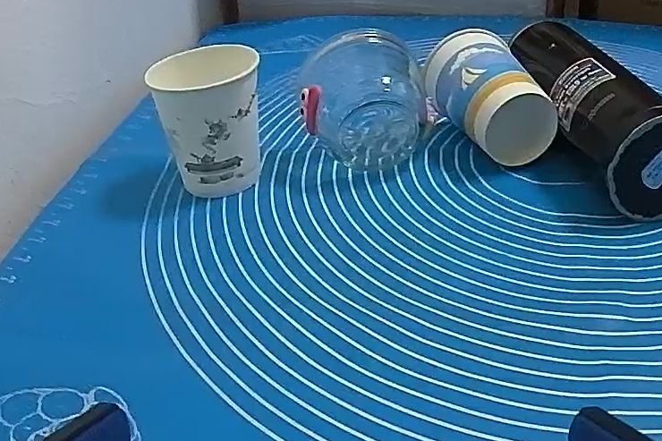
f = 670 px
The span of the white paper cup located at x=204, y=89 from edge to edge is 0.056 metres.
